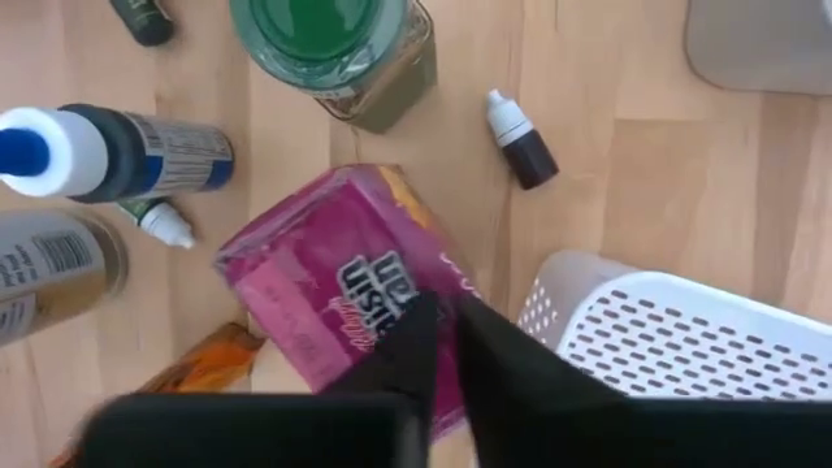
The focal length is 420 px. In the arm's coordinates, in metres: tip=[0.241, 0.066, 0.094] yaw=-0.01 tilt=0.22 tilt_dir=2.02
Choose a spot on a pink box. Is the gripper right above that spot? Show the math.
Pink box: at (341, 302)
Spot straight below the gripper: (454, 239)
Error right in the picture ≈ -0.025 m
Error up in the picture ≈ 0.006 m, ignoring height (the point only appears below the landing spot because of the viewpoint)
Picture right, in the arm's axes = (cos(yaw), sin(yaw)) = (cos(-0.01), sin(-0.01)) = (1.000, -0.010)
Picture up, in the arm's axes = (-sin(yaw), cos(yaw)) = (0.010, 1.000)
Move = error right · picture right + error up · picture up = -0.025 · (1.000, -0.010) + 0.006 · (0.010, 1.000) = (-0.025, 0.006) m
Goal = tip + move = (0.241, 0.066) + (-0.025, 0.006) = (0.216, 0.072) m
Length of the move = √((-0.025)² + 0.006²) = 0.026 m
Lined up (within 0.02 m)? 0.026 ≥ 0.02, so no
